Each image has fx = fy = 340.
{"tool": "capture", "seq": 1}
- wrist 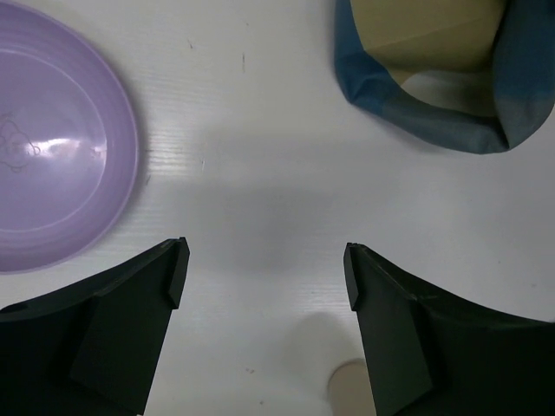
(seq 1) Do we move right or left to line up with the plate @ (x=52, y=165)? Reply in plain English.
Going by the photo, left.
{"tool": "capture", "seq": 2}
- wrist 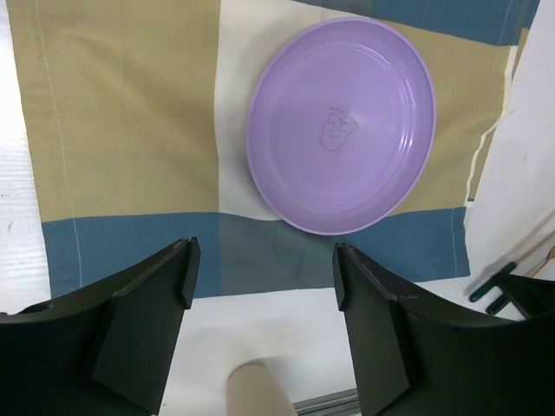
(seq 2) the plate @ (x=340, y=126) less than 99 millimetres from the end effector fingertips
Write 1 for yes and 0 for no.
0
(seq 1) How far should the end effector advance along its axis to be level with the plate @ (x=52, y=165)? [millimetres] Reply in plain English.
120 millimetres from the fingertips.
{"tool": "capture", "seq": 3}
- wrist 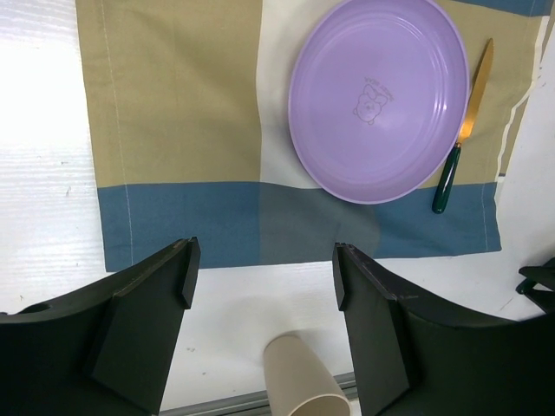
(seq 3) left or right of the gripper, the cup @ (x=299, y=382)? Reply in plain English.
For the cup @ (x=299, y=382), it's right.
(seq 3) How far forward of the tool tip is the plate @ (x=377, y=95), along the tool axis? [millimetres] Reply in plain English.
228 millimetres or so.
